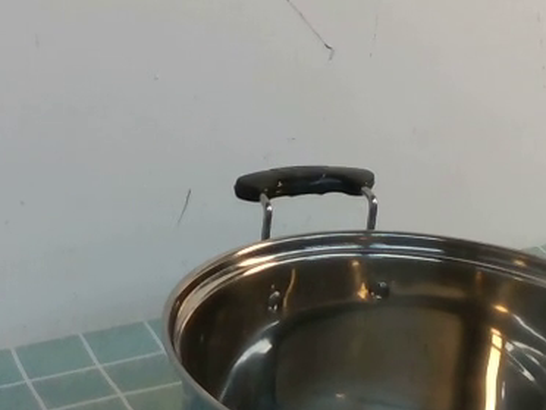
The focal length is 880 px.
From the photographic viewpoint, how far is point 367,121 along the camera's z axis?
2.316ft

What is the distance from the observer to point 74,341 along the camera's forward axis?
62.1cm

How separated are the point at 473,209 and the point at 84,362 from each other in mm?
387

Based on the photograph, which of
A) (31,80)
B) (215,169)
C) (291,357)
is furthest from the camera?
(215,169)

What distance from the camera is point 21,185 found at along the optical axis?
0.573m

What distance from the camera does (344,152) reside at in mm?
705

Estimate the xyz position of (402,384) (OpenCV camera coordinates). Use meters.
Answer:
(0.072, 0.099, 0.489)

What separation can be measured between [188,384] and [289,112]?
1.175 ft

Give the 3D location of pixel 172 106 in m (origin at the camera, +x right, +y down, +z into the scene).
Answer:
(-0.069, -0.068, 0.612)

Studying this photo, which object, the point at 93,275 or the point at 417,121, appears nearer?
the point at 93,275

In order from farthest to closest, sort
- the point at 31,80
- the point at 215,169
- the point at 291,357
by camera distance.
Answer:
the point at 215,169 → the point at 31,80 → the point at 291,357

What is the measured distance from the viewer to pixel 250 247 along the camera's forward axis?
45.4cm

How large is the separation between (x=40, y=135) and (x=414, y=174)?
32.6 centimetres

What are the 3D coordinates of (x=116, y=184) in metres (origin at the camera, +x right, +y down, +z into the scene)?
(-0.108, -0.014, 0.609)

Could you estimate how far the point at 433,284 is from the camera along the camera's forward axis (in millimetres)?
481

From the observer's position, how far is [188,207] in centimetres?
64.7

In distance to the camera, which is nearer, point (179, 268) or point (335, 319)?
point (335, 319)

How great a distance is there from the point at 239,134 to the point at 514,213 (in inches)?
12.47

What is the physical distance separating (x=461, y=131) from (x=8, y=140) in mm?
386

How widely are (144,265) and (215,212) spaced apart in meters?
0.066

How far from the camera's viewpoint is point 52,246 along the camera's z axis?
23.60 inches

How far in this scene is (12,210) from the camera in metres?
0.575
